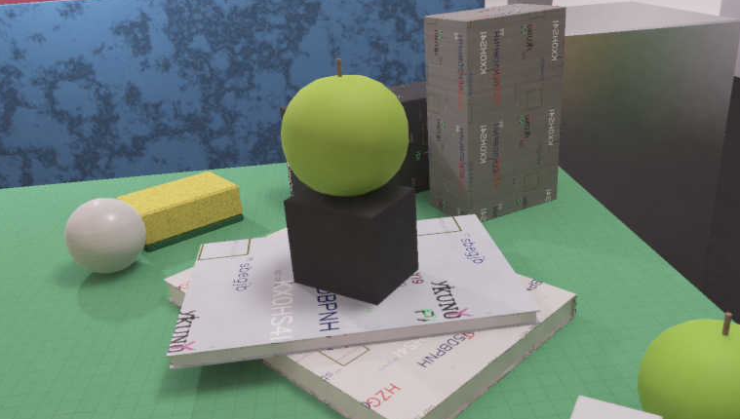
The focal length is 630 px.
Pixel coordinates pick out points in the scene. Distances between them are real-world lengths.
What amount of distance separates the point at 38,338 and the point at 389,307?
0.234 m

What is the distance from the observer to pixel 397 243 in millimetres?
382

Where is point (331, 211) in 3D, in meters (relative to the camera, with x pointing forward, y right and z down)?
(0.367, -0.022, 0.001)

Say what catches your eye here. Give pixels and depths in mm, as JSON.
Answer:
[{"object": "book", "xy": [295, 318], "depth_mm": 369}, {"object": "box", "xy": [493, 107], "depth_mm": 503}, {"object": "sponge", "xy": [185, 209], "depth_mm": 536}]

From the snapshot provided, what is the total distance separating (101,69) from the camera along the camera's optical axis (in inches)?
35.94

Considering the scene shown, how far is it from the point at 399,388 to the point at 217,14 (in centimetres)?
72.2

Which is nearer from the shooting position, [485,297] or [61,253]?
[485,297]

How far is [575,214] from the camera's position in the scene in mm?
537

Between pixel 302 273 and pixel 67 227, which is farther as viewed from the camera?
pixel 67 227

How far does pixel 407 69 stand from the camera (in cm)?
95.0

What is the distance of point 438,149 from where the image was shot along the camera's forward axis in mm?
542

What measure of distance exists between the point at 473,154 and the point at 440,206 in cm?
7.1

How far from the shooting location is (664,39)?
53.93 inches

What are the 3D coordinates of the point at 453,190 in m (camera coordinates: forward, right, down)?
(0.536, 0.071, -0.016)

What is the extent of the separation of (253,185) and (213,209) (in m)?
0.112

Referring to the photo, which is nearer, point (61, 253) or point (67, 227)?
point (67, 227)

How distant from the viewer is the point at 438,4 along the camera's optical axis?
91.8cm

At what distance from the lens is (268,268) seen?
0.429 m
